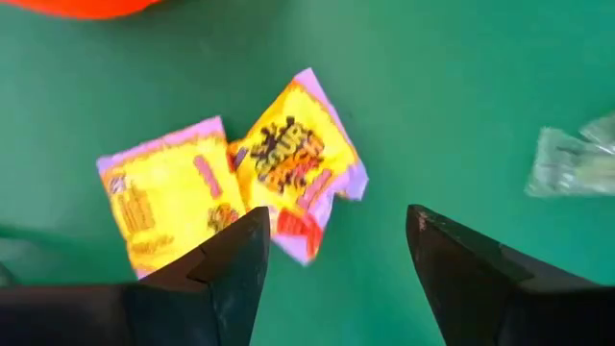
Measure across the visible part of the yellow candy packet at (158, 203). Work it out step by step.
Real span: about 7.4 cm
Edges: (115, 219), (235, 176)
Span in pixels = sqrt((235 - 115)^2 + (219 - 176)^2) = 127 px
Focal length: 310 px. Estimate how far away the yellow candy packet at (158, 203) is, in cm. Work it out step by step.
Depth = focal length * real span / span in pixels = 310 * 7.4 / 127 = 18.1 cm
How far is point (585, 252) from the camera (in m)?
0.188
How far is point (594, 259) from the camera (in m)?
0.188
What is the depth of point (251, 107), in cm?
17.5
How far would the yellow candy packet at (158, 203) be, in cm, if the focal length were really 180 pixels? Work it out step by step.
Depth = focal length * real span / span in pixels = 180 * 7.4 / 127 = 10.5 cm
